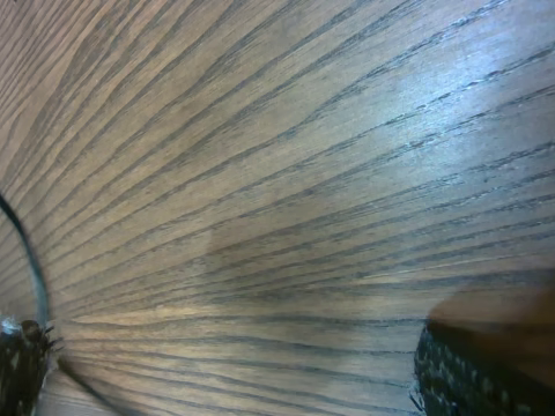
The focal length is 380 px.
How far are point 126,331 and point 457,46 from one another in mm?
174

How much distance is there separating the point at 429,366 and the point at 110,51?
0.499ft

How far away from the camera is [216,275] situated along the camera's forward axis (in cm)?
13.6

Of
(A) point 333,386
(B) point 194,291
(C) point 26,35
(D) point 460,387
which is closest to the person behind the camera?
(D) point 460,387

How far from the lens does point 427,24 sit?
8.6 centimetres

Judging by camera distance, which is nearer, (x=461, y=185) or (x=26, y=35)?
(x=461, y=185)

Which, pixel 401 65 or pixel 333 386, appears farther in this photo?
pixel 333 386

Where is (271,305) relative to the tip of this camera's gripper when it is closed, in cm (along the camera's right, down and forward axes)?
(0.8, -0.2, 3.1)

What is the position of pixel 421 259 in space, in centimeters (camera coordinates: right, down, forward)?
(3.5, 1.3, 9.8)

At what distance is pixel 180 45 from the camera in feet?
0.41

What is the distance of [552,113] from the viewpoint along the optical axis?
0.259 ft

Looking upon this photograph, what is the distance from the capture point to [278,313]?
125 mm

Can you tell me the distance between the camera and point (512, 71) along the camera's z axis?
0.08 m

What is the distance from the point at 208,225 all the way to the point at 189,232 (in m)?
0.01

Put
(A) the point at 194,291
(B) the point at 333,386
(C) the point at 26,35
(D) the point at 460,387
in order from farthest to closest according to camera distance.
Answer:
(C) the point at 26,35, (A) the point at 194,291, (B) the point at 333,386, (D) the point at 460,387

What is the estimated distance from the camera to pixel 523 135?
82mm

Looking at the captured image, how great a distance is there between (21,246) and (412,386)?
0.23 m

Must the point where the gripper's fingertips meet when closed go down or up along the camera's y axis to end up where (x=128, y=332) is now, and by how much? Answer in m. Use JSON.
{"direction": "down", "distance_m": 0.026}

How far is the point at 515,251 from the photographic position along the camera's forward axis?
8.7cm

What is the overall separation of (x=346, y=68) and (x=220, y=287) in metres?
0.09

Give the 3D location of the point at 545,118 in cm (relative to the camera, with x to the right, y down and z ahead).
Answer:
(5.3, -1.8, 8.0)

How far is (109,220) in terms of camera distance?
16.6 cm

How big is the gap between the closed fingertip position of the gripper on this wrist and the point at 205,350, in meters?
0.06

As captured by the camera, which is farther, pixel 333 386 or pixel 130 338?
pixel 130 338

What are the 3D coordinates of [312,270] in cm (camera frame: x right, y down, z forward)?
(1.0, 1.9, 11.5)

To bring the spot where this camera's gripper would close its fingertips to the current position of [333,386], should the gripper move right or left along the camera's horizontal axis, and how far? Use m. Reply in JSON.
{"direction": "right", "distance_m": 0.028}

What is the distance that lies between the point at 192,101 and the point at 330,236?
0.07m
